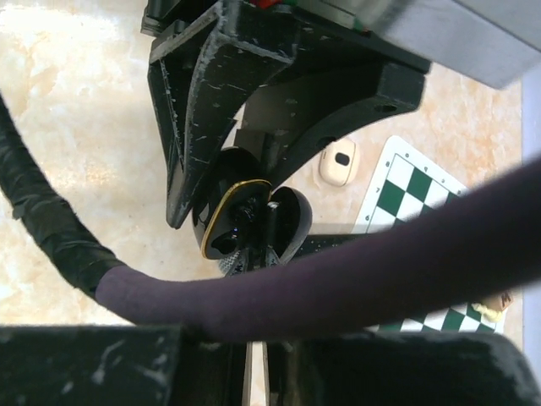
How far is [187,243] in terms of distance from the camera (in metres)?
0.359

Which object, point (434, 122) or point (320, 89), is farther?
point (434, 122)

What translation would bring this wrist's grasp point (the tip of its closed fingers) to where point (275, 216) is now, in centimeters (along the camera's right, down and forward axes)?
(0.7, -1.6, 0.6)

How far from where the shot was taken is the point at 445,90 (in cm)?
51.0

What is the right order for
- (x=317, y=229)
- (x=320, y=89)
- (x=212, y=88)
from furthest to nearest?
1. (x=317, y=229)
2. (x=320, y=89)
3. (x=212, y=88)

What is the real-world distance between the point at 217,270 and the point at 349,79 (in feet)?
0.923

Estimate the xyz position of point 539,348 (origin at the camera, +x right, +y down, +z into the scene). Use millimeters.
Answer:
(447, 242, 601)

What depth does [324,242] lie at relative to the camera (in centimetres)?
39.1

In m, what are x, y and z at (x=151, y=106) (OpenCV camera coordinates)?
(-0.112, -0.090, 0.342)

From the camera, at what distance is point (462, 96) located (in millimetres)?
525

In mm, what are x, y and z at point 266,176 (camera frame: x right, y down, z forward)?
(-2, -12, 166)

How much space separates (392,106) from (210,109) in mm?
63

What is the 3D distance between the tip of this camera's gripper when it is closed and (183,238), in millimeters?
224

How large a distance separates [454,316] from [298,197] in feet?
1.567

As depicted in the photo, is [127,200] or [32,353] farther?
[127,200]

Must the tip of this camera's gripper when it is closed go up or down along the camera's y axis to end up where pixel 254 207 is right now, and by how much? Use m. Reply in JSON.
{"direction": "up", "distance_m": 0.020}

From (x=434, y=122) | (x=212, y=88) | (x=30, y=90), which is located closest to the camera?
(x=212, y=88)

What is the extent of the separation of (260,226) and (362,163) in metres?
0.322

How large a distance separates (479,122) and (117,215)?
0.514m

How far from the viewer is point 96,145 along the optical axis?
0.323m

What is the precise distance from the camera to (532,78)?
593 millimetres

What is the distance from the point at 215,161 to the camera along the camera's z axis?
0.153m

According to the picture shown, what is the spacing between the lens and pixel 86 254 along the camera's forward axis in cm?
6.4

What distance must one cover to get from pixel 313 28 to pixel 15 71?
300 millimetres

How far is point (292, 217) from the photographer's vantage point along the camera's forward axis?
0.153 meters

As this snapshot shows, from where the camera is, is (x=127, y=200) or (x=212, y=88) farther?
(x=127, y=200)

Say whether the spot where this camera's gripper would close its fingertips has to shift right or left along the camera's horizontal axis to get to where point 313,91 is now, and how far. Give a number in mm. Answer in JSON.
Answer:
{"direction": "right", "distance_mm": 22}
